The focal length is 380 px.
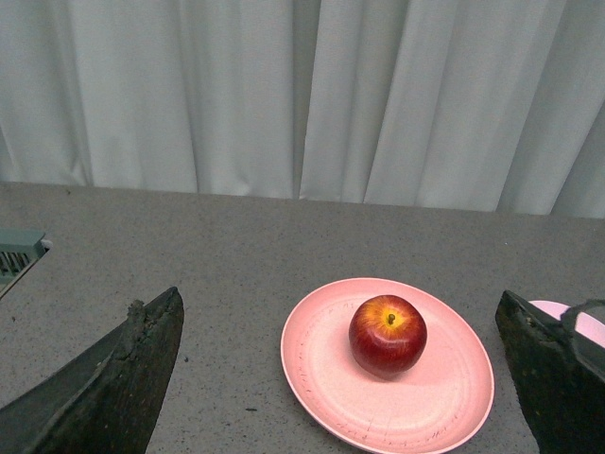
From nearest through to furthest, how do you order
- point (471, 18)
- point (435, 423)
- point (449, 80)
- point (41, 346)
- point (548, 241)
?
point (435, 423), point (41, 346), point (471, 18), point (449, 80), point (548, 241)

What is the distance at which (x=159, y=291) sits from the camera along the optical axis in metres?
0.507

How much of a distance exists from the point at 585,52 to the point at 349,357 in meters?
0.607

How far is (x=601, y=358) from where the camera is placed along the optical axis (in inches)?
2.83

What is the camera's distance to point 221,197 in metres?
0.741

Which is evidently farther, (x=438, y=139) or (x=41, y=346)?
(x=438, y=139)

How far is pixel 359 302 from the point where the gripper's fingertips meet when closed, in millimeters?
395

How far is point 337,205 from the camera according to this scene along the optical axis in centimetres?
73.4

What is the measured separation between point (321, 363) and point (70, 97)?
0.638 m

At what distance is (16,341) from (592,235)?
914 mm

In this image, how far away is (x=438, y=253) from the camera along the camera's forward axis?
2.034 feet

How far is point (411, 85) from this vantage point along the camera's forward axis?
2.001 feet

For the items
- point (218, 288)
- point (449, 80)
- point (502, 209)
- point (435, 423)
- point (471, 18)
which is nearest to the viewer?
point (435, 423)

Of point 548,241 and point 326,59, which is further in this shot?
point 548,241

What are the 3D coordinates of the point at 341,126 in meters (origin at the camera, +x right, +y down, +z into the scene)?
(0.070, -0.186, 0.661)

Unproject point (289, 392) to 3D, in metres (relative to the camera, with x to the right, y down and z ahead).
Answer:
(-0.013, 0.166, 0.390)

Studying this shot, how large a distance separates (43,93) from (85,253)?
0.313m

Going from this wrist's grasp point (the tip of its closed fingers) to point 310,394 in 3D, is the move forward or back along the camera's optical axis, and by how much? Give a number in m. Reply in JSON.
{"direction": "forward", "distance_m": 0.278}

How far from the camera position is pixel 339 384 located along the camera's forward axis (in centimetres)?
39.4

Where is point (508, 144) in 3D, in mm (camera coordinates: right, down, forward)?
(366, -157, 666)

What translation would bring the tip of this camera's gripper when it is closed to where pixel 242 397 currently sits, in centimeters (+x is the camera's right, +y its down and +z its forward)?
(-7.1, 15.0, 28.1)

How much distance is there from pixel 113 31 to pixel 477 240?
2.273ft

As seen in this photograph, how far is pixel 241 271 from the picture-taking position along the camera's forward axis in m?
0.552

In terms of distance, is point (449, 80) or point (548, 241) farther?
point (548, 241)

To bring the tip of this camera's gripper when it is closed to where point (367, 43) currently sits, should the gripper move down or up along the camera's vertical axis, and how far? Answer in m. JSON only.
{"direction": "up", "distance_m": 0.319}

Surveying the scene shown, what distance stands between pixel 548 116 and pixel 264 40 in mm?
506

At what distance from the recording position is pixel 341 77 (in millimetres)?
612
